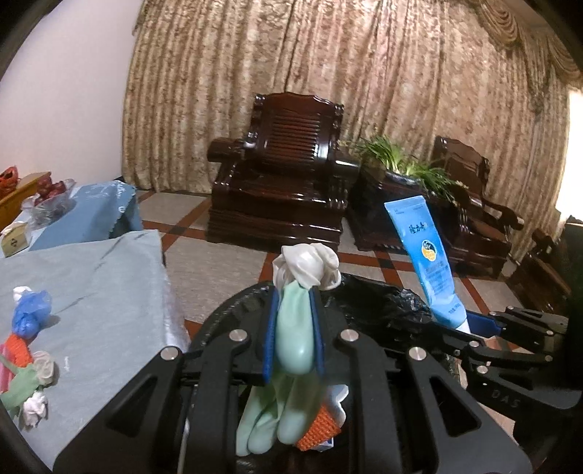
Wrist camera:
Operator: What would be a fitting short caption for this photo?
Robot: Robot gripper at work in a living room
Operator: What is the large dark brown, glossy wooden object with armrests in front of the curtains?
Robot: an armchair
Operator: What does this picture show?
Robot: A robot gripper holds a limp pale green and white item over a black container in a room with carved wooden furniture and patterned curtains.
Operator: Is the black-lined trash bin at 379,303 or the spot at 293,339 the nearer one?
Robot: The spot at 293,339.
